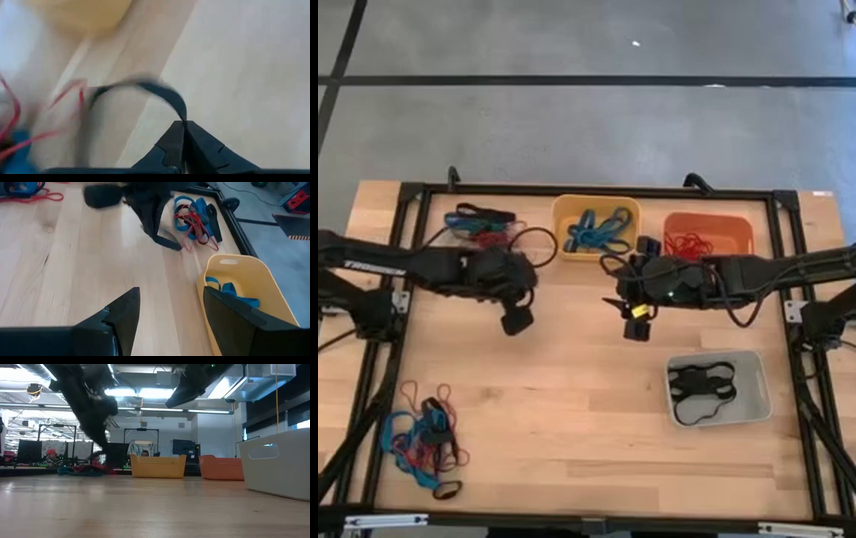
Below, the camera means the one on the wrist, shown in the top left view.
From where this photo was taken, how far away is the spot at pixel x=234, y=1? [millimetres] Looks like 205 millimetres.
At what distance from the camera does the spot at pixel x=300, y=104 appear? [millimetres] Approximately 169 millimetres.
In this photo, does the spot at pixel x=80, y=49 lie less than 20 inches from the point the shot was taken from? Yes.
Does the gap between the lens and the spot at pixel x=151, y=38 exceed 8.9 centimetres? Yes.
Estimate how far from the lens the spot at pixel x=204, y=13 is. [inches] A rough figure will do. Estimated at 8 inches.
